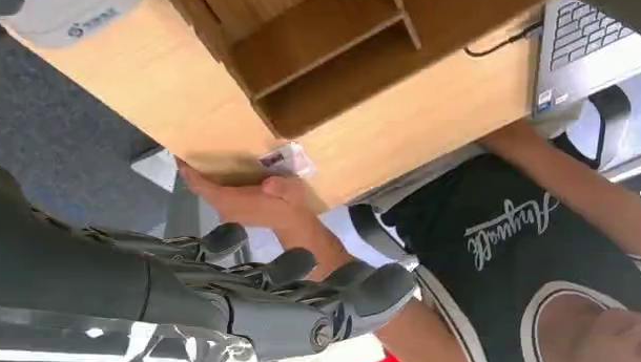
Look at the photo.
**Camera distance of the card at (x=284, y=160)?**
The depth is 0.560 meters.

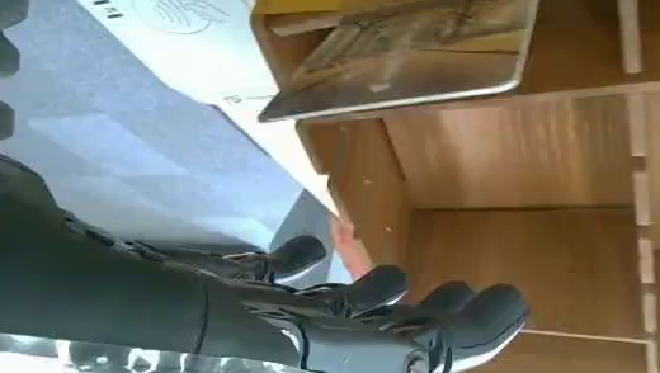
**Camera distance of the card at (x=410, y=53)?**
The depth is 0.117 meters.

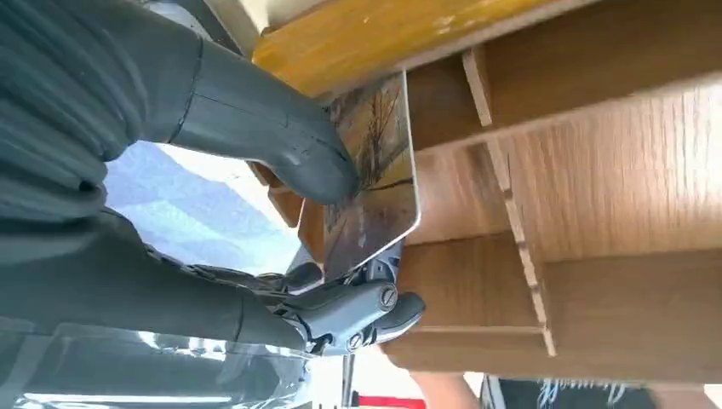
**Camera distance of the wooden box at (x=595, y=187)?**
The depth is 0.180 meters.

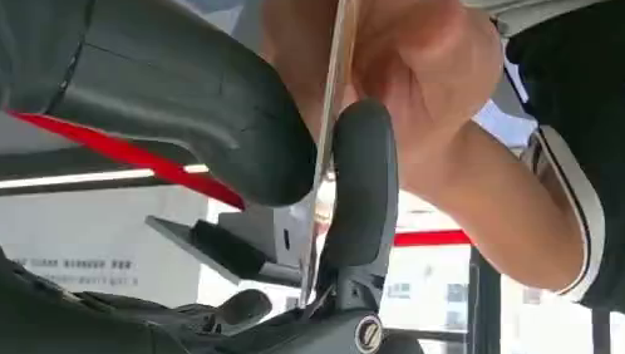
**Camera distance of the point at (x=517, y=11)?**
The depth is 0.760 meters.

